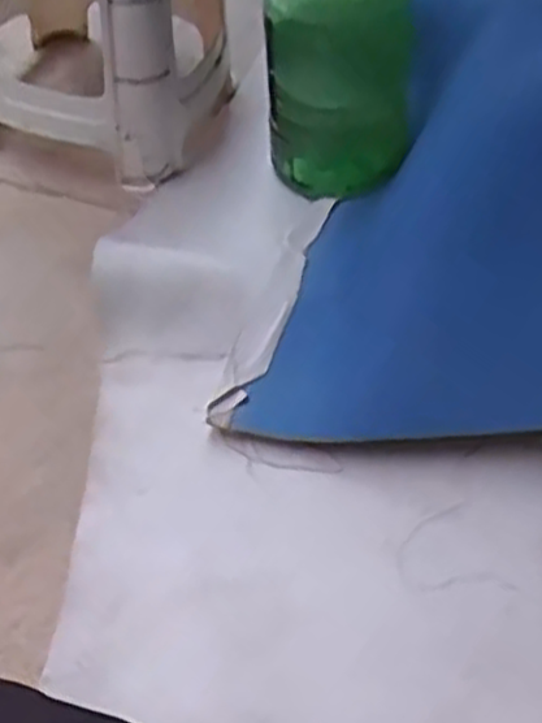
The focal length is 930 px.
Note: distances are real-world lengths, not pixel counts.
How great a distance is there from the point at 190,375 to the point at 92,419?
0.110m

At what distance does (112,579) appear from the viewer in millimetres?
791

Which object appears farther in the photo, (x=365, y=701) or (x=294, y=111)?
(x=294, y=111)

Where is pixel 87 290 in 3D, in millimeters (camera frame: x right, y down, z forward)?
(-206, -78, 1045)

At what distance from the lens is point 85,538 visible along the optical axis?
818 mm

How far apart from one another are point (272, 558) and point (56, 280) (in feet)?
1.494

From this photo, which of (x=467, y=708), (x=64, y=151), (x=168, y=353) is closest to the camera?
(x=467, y=708)

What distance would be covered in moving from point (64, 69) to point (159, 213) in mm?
342

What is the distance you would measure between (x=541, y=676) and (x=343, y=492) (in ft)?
0.775

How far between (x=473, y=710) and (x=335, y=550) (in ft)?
0.583

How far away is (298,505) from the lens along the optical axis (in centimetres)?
86.0

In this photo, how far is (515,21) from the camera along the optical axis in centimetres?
119.3

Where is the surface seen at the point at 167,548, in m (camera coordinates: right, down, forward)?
(-0.093, 0.167, 0.813)

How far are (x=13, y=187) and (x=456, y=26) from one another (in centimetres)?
58.4

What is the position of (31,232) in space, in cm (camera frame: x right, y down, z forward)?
(-29.4, -15.7, 114.6)

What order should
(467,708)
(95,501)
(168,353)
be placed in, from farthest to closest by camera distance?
(168,353) > (95,501) > (467,708)

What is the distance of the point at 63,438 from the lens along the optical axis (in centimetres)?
91.9

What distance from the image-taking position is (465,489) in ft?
2.847

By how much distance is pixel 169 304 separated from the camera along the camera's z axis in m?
1.009

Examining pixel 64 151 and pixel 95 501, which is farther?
pixel 64 151

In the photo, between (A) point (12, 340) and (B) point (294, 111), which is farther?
(B) point (294, 111)

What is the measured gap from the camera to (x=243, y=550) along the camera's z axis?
818 millimetres

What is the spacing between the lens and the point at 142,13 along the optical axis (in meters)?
1.079
